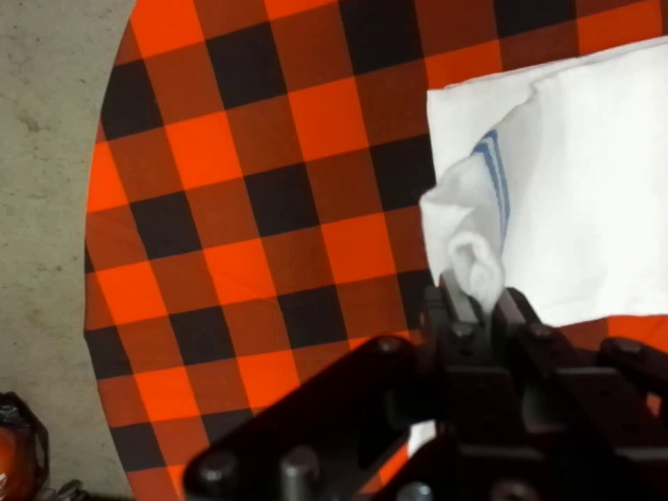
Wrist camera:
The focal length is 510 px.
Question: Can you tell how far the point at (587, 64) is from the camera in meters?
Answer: ~0.256 meters.

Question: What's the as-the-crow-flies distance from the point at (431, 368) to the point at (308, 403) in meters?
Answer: ~0.034 meters.

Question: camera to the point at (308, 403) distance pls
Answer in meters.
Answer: ~0.102 meters.

